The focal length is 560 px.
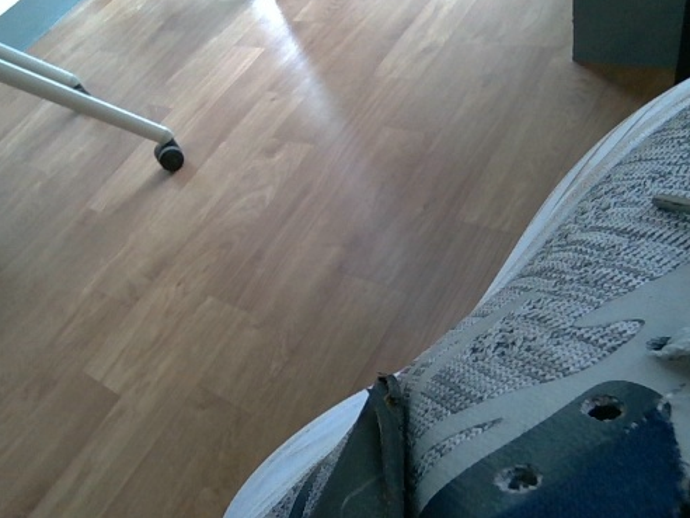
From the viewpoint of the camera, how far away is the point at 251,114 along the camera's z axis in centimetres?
116.9

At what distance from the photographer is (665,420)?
6.4 cm

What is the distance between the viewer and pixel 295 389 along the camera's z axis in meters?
0.706

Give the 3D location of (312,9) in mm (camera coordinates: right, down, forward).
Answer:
(-81, -616, 1394)

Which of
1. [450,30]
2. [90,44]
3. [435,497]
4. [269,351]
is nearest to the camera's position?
[435,497]

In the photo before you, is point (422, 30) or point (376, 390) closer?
point (376, 390)

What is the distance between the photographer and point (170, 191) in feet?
3.559

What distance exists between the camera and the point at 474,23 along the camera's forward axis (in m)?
1.111

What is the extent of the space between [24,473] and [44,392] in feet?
0.420

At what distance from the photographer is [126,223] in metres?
1.064

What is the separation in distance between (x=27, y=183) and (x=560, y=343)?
1.456m

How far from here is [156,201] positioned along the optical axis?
3.544ft

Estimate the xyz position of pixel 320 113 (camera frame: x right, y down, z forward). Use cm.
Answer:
(-4.7, -28.0, 108.6)

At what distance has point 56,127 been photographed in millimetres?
1455

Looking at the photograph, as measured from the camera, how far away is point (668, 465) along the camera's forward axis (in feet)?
0.201

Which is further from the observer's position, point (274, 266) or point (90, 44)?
point (90, 44)

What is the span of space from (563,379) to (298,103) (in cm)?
111.3

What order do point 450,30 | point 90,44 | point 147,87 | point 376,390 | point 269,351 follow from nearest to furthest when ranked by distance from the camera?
point 376,390 → point 269,351 → point 450,30 → point 147,87 → point 90,44

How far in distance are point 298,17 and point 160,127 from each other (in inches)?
20.46

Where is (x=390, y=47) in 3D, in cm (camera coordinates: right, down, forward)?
(9.4, -43.5, 115.9)

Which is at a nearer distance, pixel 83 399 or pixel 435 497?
pixel 435 497

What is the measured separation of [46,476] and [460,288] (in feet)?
2.012

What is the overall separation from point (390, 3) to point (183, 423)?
1.016 m
